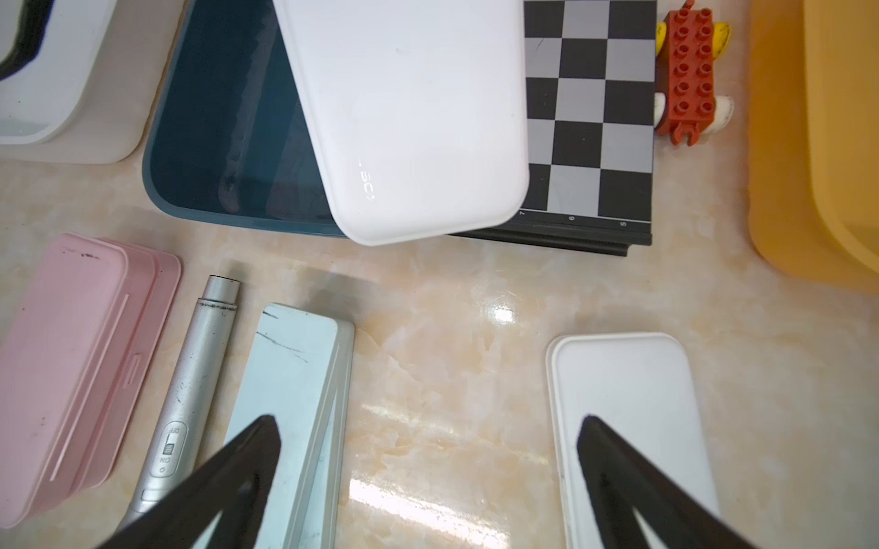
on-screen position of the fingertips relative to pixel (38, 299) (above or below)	below
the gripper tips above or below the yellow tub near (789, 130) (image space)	below
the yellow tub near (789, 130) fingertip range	11.5 inches
